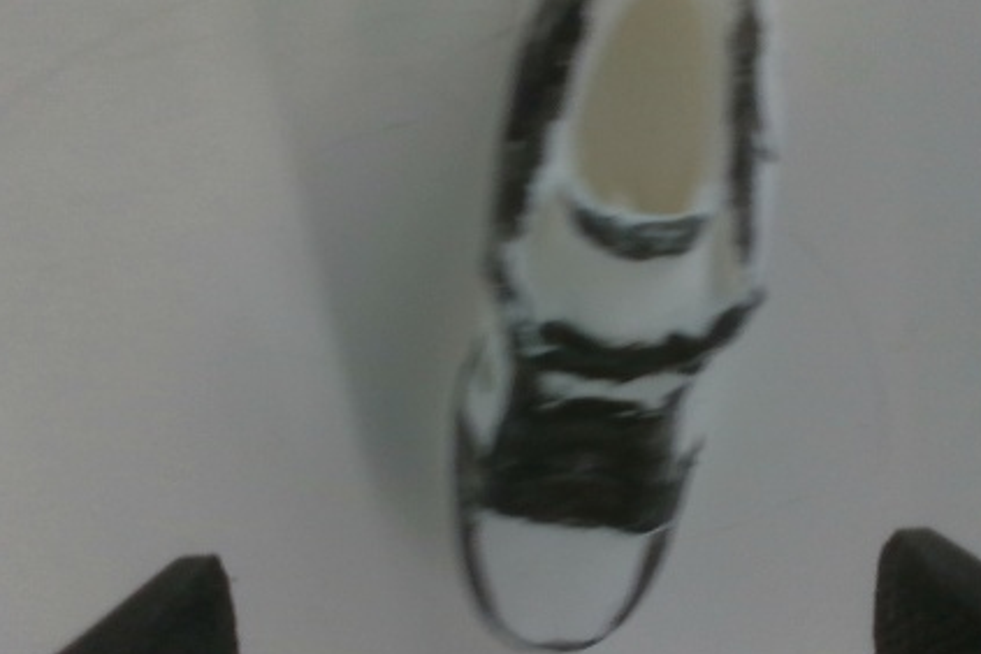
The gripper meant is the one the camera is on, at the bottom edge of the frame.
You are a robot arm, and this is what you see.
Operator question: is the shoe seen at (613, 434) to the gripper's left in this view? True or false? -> false
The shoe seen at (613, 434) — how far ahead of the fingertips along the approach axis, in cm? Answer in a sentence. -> To be level with the shoe seen at (613, 434), the gripper must still advance 8.4 centimetres.
